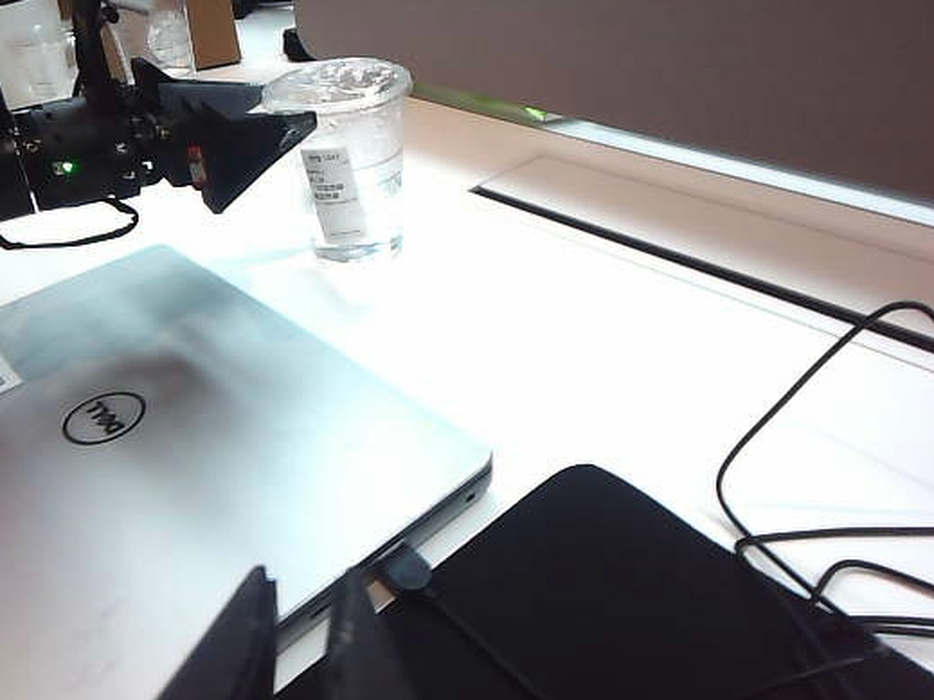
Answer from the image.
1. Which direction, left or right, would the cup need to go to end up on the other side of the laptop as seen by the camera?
Left
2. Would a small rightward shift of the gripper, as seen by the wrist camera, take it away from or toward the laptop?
Away from
